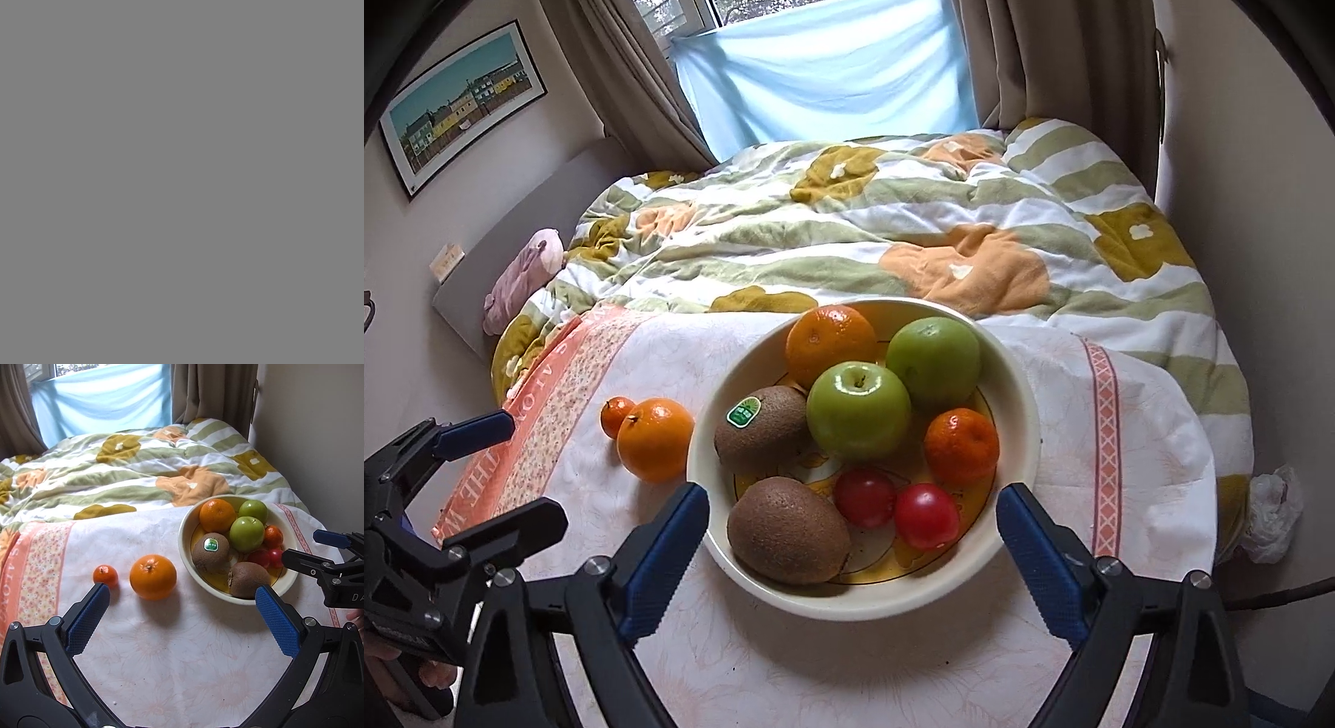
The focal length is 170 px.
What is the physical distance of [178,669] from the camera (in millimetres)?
177

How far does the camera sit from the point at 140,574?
0.655 ft

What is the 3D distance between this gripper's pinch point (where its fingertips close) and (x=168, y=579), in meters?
0.075

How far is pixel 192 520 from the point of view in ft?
0.909

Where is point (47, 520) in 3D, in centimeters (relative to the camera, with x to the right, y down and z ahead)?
(-54.9, -9.2, 54.2)

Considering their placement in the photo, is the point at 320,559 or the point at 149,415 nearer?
the point at 320,559

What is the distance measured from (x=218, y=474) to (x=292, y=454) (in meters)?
0.556

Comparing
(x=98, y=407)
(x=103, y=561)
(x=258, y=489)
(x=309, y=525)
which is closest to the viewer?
(x=103, y=561)

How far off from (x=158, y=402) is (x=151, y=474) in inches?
33.59

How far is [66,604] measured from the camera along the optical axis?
212 mm

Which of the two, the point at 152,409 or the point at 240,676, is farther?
the point at 152,409

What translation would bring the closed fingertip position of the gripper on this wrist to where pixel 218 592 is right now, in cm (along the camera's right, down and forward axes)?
(4.3, 3.0, 6.9)

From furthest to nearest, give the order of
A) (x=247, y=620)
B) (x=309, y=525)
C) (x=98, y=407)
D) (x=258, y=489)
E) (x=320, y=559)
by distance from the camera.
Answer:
(x=98, y=407), (x=258, y=489), (x=309, y=525), (x=247, y=620), (x=320, y=559)

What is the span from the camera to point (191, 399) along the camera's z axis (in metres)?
0.771

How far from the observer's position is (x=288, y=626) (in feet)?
0.206

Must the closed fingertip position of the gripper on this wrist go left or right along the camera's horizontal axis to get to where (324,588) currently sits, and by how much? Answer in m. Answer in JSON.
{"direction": "right", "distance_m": 0.099}

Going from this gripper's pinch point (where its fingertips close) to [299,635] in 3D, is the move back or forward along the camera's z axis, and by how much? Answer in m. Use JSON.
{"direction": "back", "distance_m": 0.077}

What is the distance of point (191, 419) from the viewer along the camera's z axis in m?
0.936

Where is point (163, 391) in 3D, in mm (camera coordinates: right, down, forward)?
(-140, -1146, 895)

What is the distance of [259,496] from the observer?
0.590 metres

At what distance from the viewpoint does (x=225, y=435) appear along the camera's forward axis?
814 millimetres

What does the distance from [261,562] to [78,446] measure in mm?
1138

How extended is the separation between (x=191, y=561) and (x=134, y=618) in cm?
11.1

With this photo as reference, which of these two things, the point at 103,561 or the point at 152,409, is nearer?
the point at 103,561

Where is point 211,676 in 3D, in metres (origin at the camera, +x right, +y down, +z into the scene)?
(0.036, 0.167, 0.171)

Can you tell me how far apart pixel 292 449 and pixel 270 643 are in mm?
1017

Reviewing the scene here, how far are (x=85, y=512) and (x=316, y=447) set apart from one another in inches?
43.22
